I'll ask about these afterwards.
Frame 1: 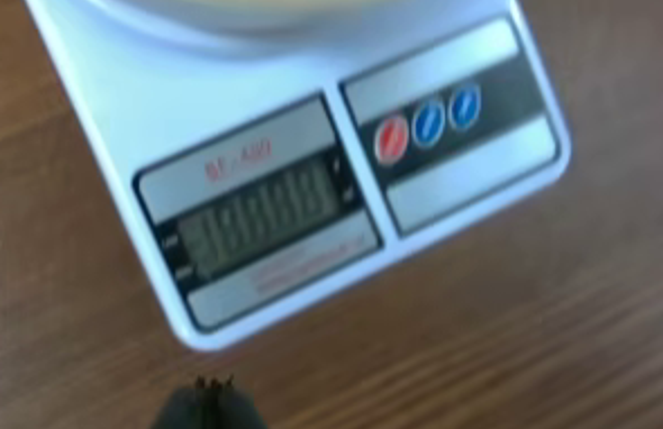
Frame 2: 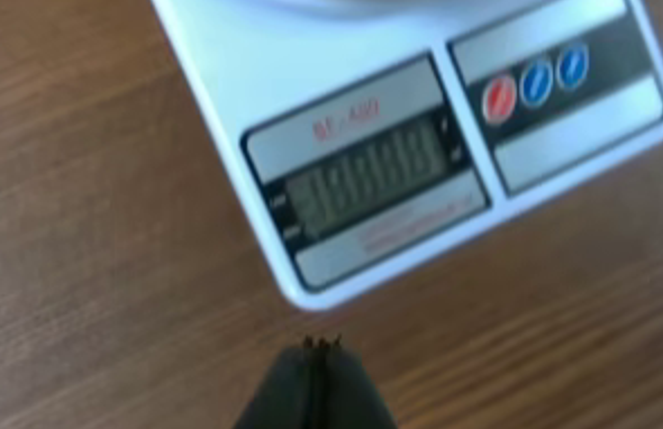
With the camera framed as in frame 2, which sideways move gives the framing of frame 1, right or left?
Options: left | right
right
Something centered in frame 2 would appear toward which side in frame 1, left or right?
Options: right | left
left
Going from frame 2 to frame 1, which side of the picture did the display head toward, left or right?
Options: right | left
left
